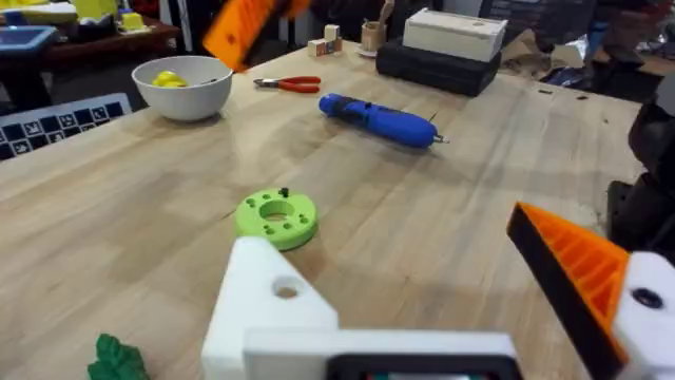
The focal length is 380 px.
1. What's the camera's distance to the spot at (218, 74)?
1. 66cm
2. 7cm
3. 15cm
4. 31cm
1. 66cm
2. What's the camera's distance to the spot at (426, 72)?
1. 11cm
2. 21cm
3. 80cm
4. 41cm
3. 80cm
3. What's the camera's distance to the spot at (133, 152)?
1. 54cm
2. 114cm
1. 54cm
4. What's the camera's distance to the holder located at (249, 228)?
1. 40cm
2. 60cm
1. 40cm
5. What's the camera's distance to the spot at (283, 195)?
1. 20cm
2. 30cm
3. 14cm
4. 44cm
4. 44cm
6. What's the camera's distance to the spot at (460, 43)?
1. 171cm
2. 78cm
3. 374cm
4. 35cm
2. 78cm
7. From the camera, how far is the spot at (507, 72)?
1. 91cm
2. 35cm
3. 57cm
1. 91cm
